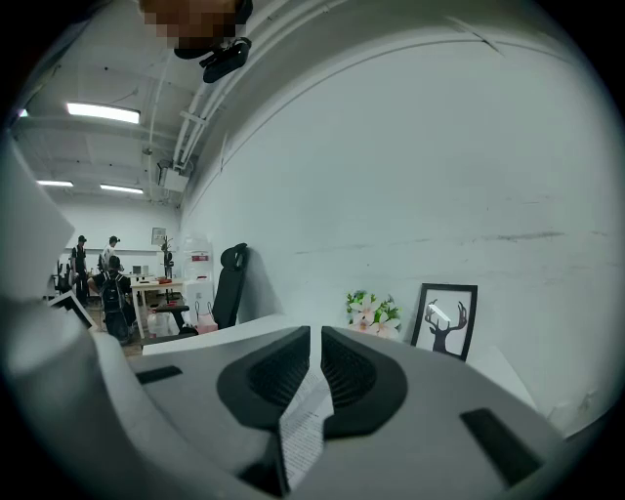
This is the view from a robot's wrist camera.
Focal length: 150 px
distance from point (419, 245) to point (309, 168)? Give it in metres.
Straight line: 0.577 metres.
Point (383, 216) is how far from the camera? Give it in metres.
I'd estimate 0.454 metres.
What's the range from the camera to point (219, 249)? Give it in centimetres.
It's roughly 130.0 centimetres from the lens.
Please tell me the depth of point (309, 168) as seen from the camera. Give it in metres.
It's roughly 0.650 metres from the lens.
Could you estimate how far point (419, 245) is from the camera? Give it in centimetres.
Estimated at 38.6 centimetres.
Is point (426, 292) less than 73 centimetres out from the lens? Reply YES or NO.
YES
